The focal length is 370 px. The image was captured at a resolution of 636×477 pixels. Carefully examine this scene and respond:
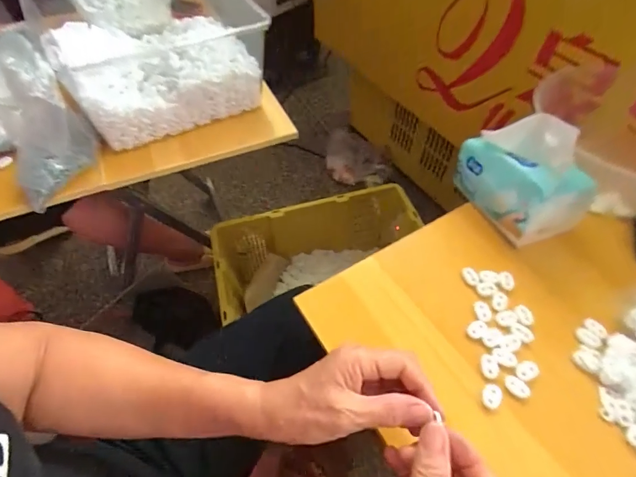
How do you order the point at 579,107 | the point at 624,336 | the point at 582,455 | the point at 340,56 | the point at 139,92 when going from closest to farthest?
the point at 582,455 → the point at 624,336 → the point at 139,92 → the point at 579,107 → the point at 340,56

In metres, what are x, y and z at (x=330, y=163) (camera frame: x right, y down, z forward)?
(0.045, -0.264, 1.284)

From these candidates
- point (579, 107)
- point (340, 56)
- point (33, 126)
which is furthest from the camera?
point (340, 56)

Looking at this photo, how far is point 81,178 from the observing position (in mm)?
513

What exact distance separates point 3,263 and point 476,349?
1.245 m

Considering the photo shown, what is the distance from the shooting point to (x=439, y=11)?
2.314ft

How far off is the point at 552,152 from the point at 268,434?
0.418m

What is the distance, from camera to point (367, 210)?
36.40 inches

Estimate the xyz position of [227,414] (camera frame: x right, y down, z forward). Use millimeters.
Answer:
(-70, 137, 286)

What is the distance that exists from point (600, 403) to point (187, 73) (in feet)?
2.105

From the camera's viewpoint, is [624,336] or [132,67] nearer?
[624,336]

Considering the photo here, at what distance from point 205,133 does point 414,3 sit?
1.411 feet

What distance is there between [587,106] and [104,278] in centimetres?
120.3

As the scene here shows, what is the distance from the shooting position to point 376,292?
1.356 ft

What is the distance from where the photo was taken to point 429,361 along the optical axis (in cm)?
37.5

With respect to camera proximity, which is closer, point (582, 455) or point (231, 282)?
point (582, 455)

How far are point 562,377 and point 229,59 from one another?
24.05 inches

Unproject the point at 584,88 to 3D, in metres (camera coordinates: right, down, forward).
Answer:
(0.423, -0.238, 0.583)

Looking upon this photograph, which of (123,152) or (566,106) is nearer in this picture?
(123,152)

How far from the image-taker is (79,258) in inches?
41.14

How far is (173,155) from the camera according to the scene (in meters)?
0.544

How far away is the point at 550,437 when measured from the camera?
13.09 inches

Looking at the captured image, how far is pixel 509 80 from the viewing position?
2.461 ft
